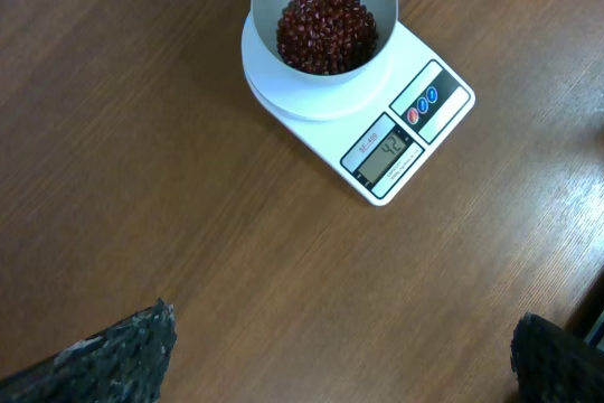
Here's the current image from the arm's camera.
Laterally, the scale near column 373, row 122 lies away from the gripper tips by 0.02 m right.
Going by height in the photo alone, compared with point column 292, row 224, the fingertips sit lower.
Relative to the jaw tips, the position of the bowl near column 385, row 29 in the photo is higher.
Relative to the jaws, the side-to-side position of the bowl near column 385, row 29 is 0.03 m right.
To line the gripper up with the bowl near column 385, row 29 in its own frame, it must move 0.07 m up.
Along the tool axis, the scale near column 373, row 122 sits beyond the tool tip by 0.28 m.
